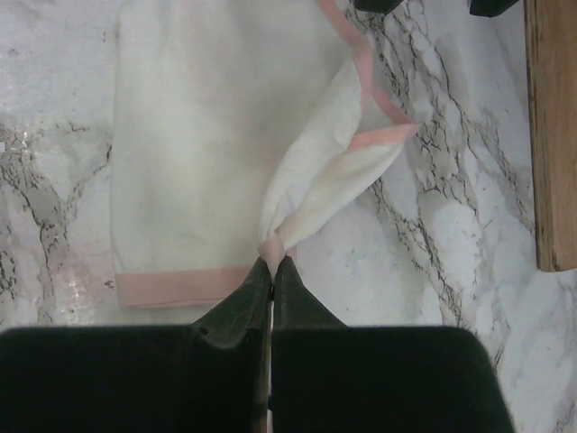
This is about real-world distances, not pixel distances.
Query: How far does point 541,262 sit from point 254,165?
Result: 9.5 in or so.
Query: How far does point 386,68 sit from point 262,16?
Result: 3.4 in or so.
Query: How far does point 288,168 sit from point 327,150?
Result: 0.8 in or so.
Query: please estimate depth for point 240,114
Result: That's 7.8 in.
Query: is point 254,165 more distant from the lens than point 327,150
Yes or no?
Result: Yes
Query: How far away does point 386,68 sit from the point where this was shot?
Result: Depth: 9.2 in.
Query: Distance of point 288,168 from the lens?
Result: 5.5 in, roughly.
